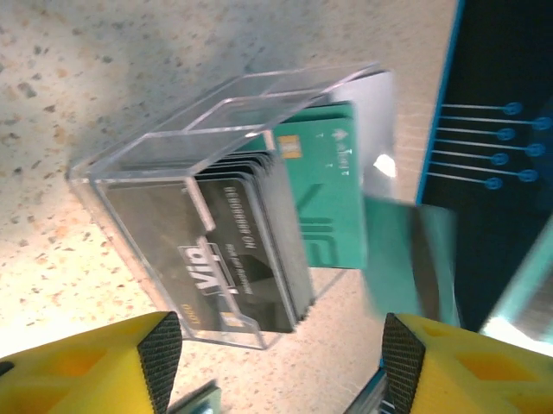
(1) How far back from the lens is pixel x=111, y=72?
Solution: 4.7 inches
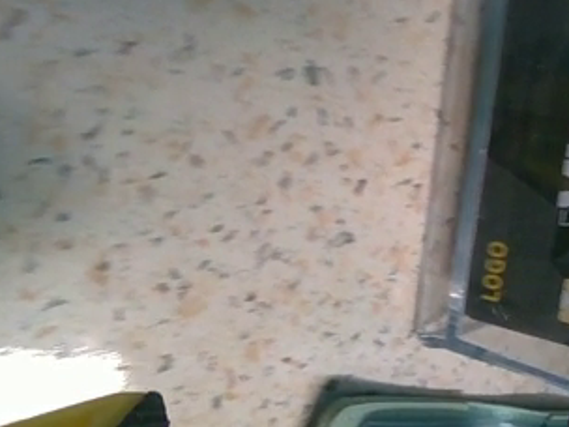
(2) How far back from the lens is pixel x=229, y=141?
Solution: 5.2 inches
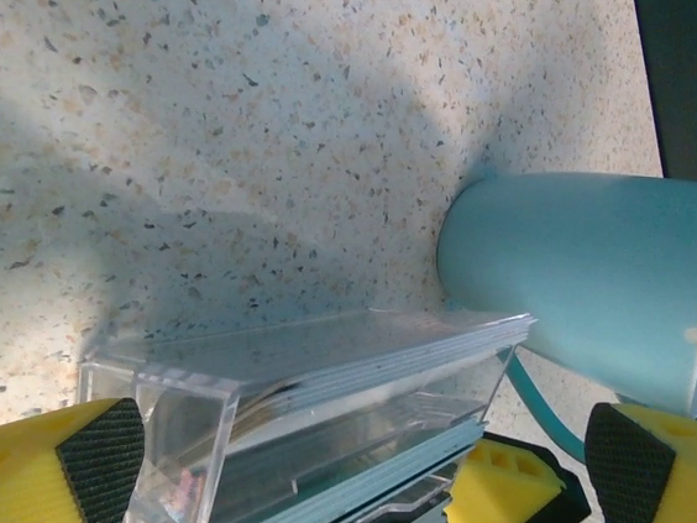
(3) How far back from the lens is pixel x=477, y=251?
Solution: 7.6 inches
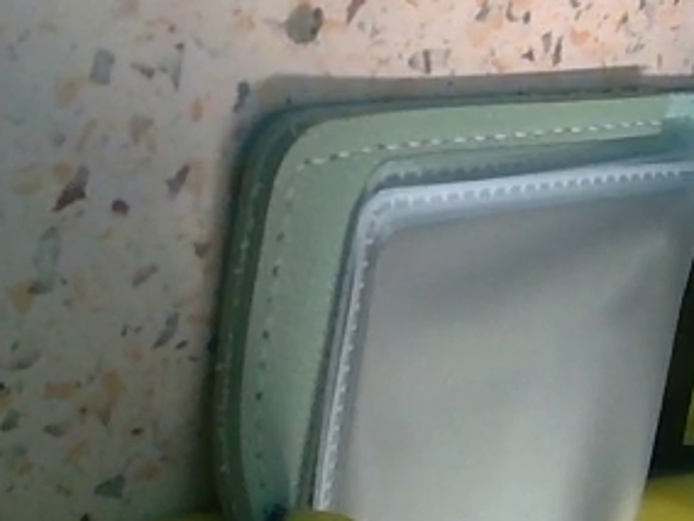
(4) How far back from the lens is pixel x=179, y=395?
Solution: 3.2 inches
